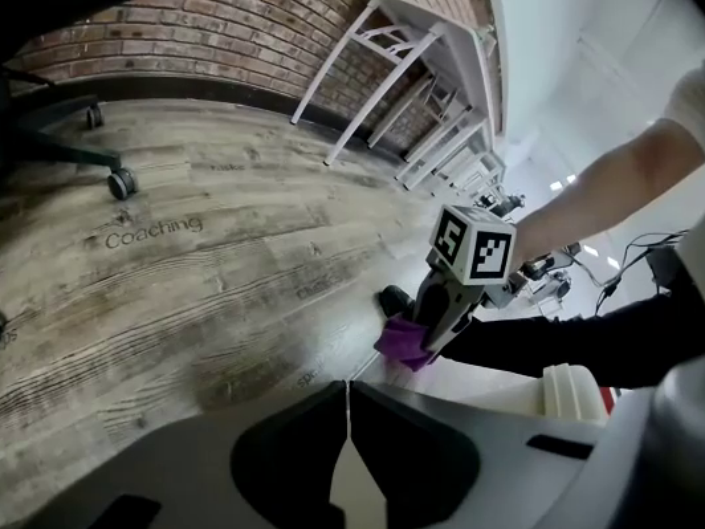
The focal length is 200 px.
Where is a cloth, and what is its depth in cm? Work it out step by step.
Location: (402, 341)
Edges: (399, 363), (416, 323)
Apparent span = sqrt((416 - 399)**2 + (363 - 323)**2) = 43 px
Real span ~ 6.4 cm
Distance from the camera = focal length * real span / apparent span = 200 * 6.4 / 43 = 29.8 cm
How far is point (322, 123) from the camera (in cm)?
103.1
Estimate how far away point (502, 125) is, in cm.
196.2
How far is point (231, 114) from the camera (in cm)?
60.7
